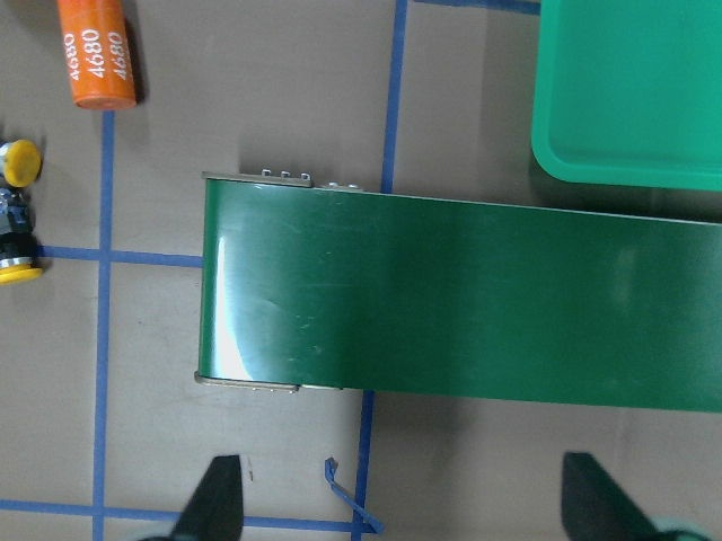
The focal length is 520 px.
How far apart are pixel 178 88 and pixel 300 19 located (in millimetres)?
117

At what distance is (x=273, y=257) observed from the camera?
387mm

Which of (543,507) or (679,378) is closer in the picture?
(679,378)

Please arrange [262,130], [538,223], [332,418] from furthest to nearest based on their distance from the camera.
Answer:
[332,418] > [262,130] > [538,223]

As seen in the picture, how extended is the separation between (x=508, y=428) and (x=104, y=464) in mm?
367

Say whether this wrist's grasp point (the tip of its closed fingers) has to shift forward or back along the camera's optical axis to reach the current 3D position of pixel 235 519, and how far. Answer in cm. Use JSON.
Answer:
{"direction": "back", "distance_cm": 2.3}

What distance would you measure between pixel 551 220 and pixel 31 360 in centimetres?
45.2

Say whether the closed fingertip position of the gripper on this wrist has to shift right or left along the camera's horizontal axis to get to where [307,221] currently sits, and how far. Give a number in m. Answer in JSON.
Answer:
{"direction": "left", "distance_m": 0.055}

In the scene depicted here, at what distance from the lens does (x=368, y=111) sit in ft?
1.46

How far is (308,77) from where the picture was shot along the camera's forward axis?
1.443 ft

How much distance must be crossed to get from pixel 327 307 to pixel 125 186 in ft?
0.68

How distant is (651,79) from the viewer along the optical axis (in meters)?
0.45

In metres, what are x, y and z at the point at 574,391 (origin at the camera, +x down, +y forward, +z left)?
(0.094, 0.403, -0.161)

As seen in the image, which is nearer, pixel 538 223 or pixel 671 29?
pixel 538 223

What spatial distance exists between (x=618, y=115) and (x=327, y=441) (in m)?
0.39

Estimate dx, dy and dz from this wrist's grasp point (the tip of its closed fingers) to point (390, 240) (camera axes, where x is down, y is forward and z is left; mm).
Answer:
(-80, 227, -7)

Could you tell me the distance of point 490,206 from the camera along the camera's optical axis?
388 millimetres

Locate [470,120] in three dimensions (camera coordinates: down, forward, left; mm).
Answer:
(-129, 450, -91)

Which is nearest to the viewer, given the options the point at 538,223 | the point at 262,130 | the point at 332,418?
the point at 538,223

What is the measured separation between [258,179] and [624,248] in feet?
0.92

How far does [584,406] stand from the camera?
480mm

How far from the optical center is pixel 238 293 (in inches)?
15.34

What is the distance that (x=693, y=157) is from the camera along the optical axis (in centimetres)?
46.3

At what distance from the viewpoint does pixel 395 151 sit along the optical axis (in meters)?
0.45

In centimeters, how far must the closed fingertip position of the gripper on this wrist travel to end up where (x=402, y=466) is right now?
34.2

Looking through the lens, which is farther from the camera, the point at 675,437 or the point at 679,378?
the point at 675,437

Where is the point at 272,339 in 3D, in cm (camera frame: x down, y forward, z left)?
(5.3, 39.2, 7.0)
